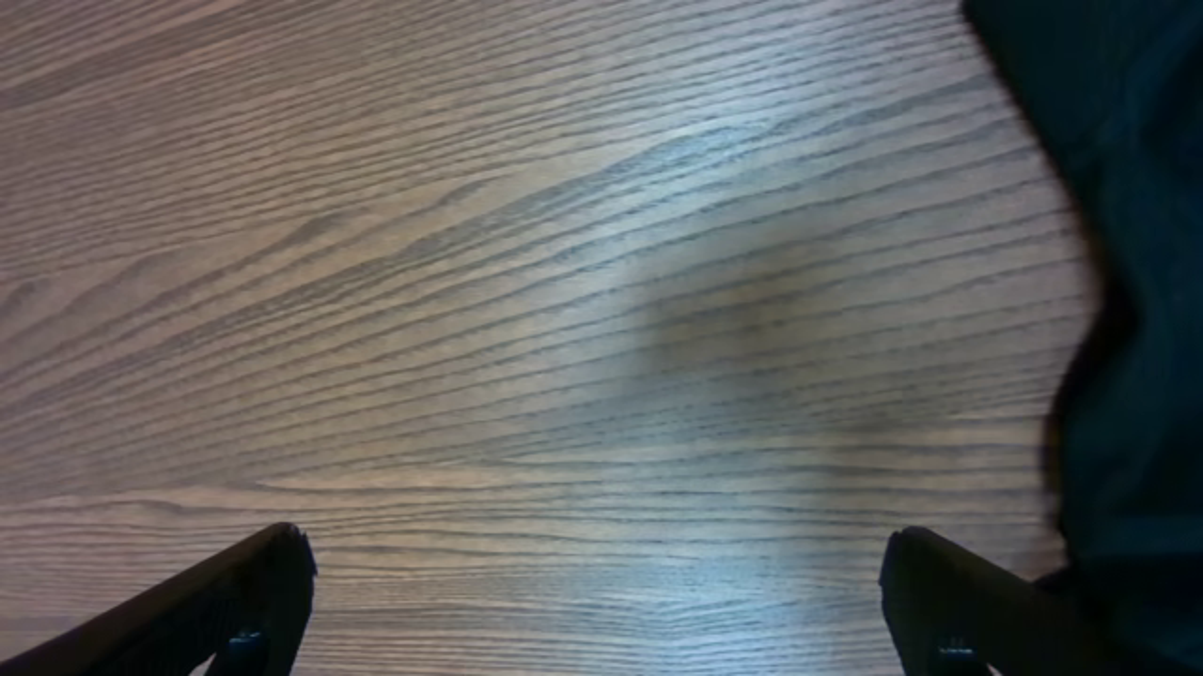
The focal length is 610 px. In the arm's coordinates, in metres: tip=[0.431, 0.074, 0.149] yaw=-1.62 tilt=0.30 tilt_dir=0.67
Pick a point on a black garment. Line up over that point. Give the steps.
Black garment: pixel (1096, 57)
Spot straight below the gripper: (676, 347)
Gap right in the picture ≈ 0.127 m
Gap up in the picture ≈ 0.101 m
Picture right, in the arm's axes = (cos(yaw), sin(yaw)) = (cos(-1.62), sin(-1.62)) = (-0.049, -0.999)
Picture up, in the arm's axes = (-sin(yaw), cos(yaw)) = (0.999, -0.049)
Move = gap right × picture right + gap up × picture up = 0.127 × (-0.049, -0.999) + 0.101 × (0.999, -0.049) = (0.095, -0.132) m
Goal = tip + move = (0.431, 0.074) + (0.095, -0.132) = (0.526, -0.058) m
Length of the move = √(0.095² + (-0.132)²) = 0.163 m
Already lined up (within 0.02 m)? 0.163 ≥ 0.02, so no
